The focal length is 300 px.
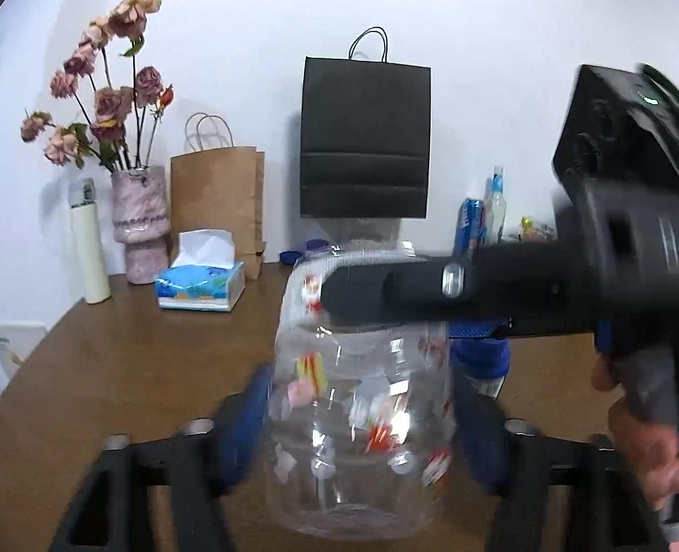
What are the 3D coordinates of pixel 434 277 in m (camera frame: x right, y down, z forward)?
(0.024, 0.000, 0.073)

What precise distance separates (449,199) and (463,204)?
0.143ft

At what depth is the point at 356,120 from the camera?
20.26 inches

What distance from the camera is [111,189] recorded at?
0.514 meters

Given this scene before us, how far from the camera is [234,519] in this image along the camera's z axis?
0.522ft

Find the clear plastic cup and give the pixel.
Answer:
(361, 418)

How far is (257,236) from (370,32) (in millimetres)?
548

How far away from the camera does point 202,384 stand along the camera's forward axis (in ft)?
0.981

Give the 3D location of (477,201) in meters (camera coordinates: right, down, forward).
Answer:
(0.358, -0.197, 0.722)

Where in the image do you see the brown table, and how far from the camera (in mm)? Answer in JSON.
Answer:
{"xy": [114, 359], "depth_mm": 314}

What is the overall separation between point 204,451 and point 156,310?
0.469 m

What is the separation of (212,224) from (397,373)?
0.567m

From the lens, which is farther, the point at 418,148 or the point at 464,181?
the point at 464,181

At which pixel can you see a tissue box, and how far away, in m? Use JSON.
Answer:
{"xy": [200, 284], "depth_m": 0.434}

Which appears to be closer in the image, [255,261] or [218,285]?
[218,285]

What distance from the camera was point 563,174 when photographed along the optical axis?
0.129 meters

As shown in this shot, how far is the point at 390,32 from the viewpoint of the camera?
554 mm

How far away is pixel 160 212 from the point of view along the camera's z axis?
52.3cm

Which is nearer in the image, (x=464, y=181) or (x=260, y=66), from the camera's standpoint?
(x=260, y=66)

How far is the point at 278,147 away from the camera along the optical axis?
0.612 m
